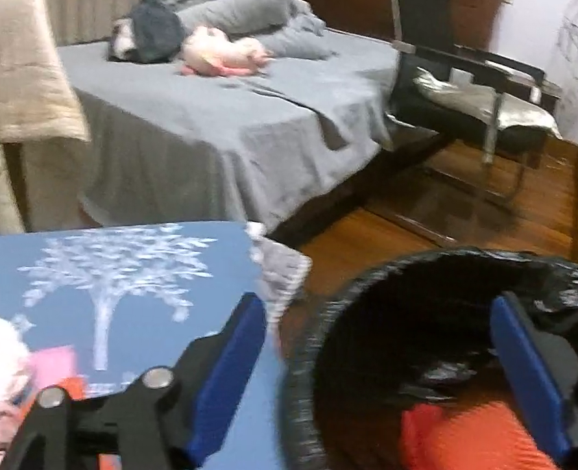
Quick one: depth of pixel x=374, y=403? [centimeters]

around 34.5 cm

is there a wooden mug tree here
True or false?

false

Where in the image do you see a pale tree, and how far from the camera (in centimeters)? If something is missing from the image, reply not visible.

x=116, y=276, 35.7 cm

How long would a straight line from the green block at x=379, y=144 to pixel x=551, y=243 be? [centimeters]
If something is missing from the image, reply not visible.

not visible

